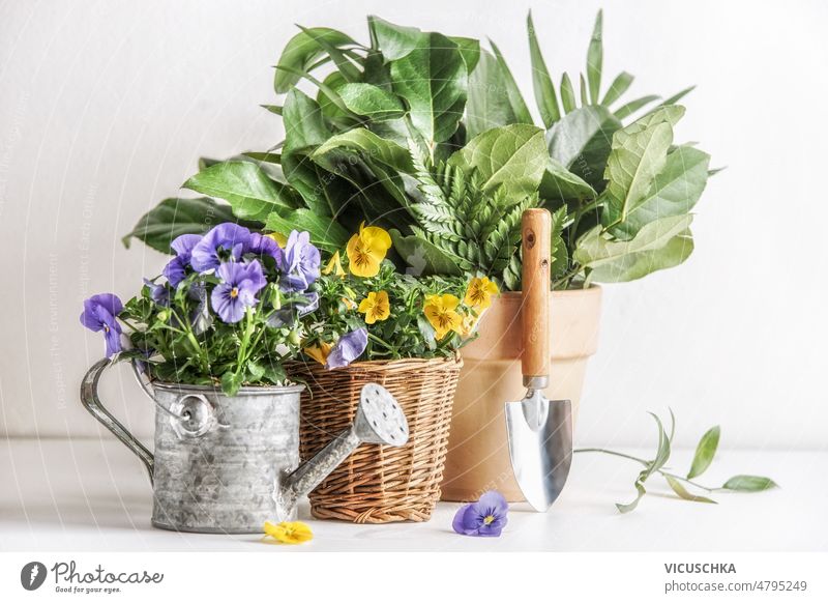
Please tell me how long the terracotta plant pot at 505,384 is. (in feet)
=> Around 0.7 feet, longest side.
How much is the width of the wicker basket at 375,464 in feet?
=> Maybe 0.4 feet.
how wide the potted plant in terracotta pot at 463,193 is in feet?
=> My estimate is 1.4 feet.
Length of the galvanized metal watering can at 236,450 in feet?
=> Roughly 0.8 feet at its longest.
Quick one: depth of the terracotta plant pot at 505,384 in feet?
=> Depth: 4.3 feet.
